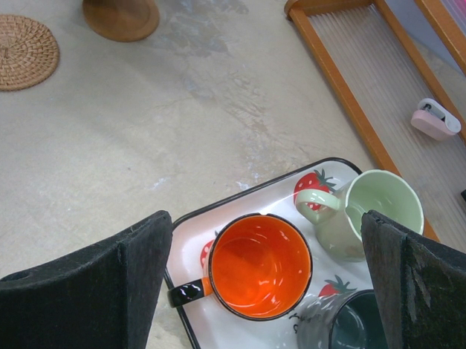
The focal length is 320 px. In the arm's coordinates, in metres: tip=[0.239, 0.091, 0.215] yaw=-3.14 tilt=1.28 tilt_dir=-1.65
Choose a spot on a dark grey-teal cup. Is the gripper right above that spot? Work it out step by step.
Dark grey-teal cup: pixel (354, 337)
Going straight down, the gripper lands at: (217, 268)
Gap right in the image ≈ 0.154 m
Gap up in the image ≈ -0.068 m
Image right, in the arm's axes = (cos(yaw), sin(yaw)) = (cos(-3.14), sin(-3.14)) = (-1.000, -0.002)
Image up, in the arm's axes = (-sin(yaw), cos(yaw)) = (0.002, -1.000)
Move = gap right × image right + gap up × image up = 0.154 × (-1.000, -0.002) + (-0.068) × (0.002, -1.000) = (-0.154, 0.068) m
New position = tip + move = (0.239, 0.091) + (-0.154, 0.068) = (0.085, 0.159) m
Length of the move = √((-0.154)² + 0.068²) = 0.168 m
Lined up (within 0.02 m)? 0.168 ≥ 0.02, so no
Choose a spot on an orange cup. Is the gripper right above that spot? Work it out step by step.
Orange cup: pixel (258, 263)
Going straight down, the gripper lands at: (217, 268)
Gap right in the image ≈ 0.042 m
Gap up in the image ≈ 0.006 m
Image right, in the arm's axes = (cos(yaw), sin(yaw)) = (cos(-3.14), sin(-3.14)) = (-1.000, -0.002)
Image up, in the arm's axes = (-sin(yaw), cos(yaw)) = (0.002, -1.000)
Move = gap right × image right + gap up × image up = 0.042 × (-1.000, -0.002) + 0.006 × (0.002, -1.000) = (-0.042, -0.006) m
New position = tip + move = (0.239, 0.091) + (-0.042, -0.006) = (0.197, 0.085) m
Length of the move = √((-0.042)² + (-0.006)²) = 0.042 m
Lined up (within 0.02 m)? 0.042 ≥ 0.02, so no
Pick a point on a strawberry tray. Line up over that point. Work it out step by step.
Strawberry tray: pixel (223, 334)
Going straight down, the gripper lands at: (217, 268)
Gap right in the image ≈ 0.010 m
Gap up in the image ≈ -0.063 m
Image right, in the arm's axes = (cos(yaw), sin(yaw)) = (cos(-3.14), sin(-3.14)) = (-1.000, -0.002)
Image up, in the arm's axes = (-sin(yaw), cos(yaw)) = (0.002, -1.000)
Move = gap right × image right + gap up × image up = 0.010 × (-1.000, -0.002) + (-0.063) × (0.002, -1.000) = (-0.010, 0.063) m
New position = tip + move = (0.239, 0.091) + (-0.010, 0.063) = (0.229, 0.154) m
Length of the move = √((-0.010)² + 0.063²) = 0.064 m
Lined up to begin with (within 0.02 m)? 0.064 ≥ 0.02, so no
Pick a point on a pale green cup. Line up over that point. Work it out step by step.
Pale green cup: pixel (378, 191)
Going straight down, the gripper lands at: (217, 268)
Gap right in the image ≈ 0.159 m
Gap up in the image ≈ 0.079 m
Image right, in the arm's axes = (cos(yaw), sin(yaw)) = (cos(-3.14), sin(-3.14)) = (-1.000, -0.002)
Image up, in the arm's axes = (-sin(yaw), cos(yaw)) = (0.002, -1.000)
Move = gap right × image right + gap up × image up = 0.159 × (-1.000, -0.002) + 0.079 × (0.002, -1.000) = (-0.159, -0.079) m
New position = tip + move = (0.239, 0.091) + (-0.159, -0.079) = (0.080, 0.012) m
Length of the move = √((-0.159)² + (-0.079)²) = 0.178 m
Lined up to begin with (within 0.02 m)? 0.178 ≥ 0.02, so no
